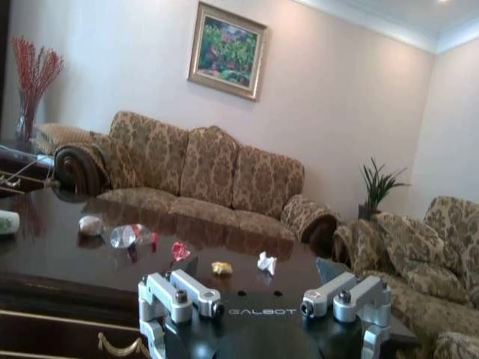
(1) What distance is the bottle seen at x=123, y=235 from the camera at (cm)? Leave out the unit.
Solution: 90.5
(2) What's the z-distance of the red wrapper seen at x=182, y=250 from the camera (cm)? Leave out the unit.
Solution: 90.8
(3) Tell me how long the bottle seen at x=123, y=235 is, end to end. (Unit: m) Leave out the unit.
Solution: 0.192
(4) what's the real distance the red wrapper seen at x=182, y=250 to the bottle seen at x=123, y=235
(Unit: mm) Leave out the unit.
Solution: 222
